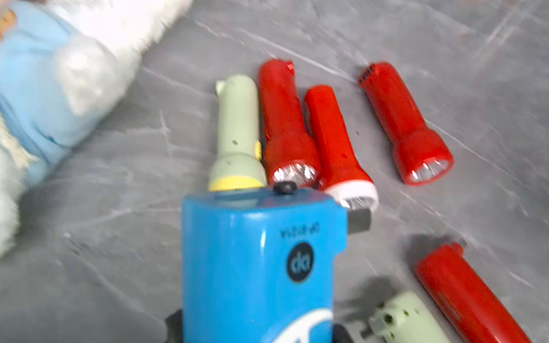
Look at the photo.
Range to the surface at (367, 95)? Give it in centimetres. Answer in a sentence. In this image, the depth of the surface at (367, 95) is roughly 36.8 cm.
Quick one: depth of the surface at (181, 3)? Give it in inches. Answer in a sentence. From the lens, the surface at (181, 3) is about 11.6 in away.
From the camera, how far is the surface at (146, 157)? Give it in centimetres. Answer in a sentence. Seen from the camera, the surface at (146, 157) lies at a depth of 30.2 cm.
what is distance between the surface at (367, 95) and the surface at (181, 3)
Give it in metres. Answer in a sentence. The actual distance between the surface at (367, 95) and the surface at (181, 3) is close to 0.203 m.
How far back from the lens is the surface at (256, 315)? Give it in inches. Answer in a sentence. The estimated depth of the surface at (256, 315) from the camera is 2.9 in.
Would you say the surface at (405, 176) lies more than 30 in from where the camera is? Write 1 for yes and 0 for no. 0
